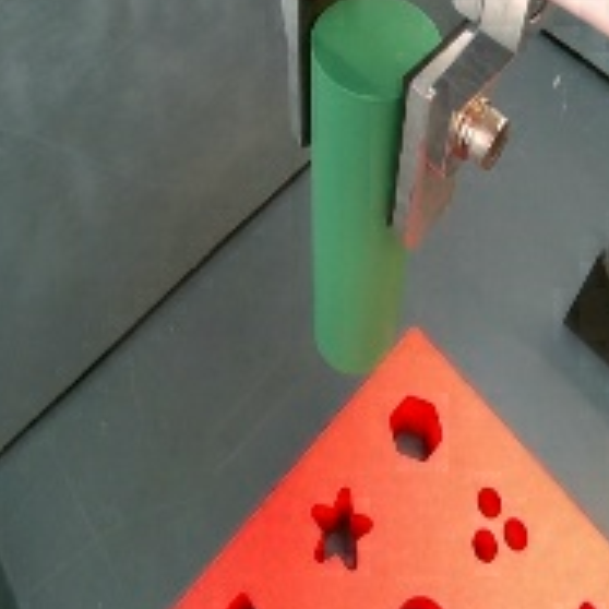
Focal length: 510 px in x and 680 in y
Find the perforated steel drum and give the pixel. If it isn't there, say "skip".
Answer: skip
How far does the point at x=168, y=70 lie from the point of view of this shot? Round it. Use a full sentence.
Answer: The range from the camera to the point at x=168, y=70 is 42 centimeters.
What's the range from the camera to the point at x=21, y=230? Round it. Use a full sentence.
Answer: Along the camera's viewing axis, the point at x=21, y=230 is 39 centimeters out.
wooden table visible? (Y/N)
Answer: N
